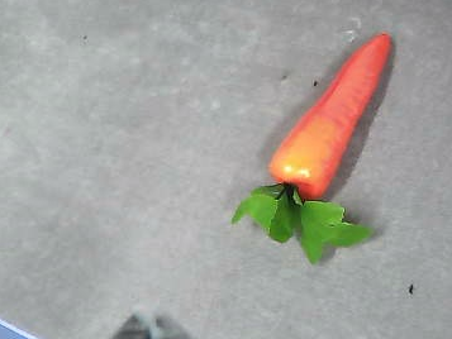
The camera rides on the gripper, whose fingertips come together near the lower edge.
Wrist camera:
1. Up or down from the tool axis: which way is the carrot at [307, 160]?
down
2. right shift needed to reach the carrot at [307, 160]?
yes
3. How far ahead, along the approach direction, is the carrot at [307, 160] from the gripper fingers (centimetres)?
23.8
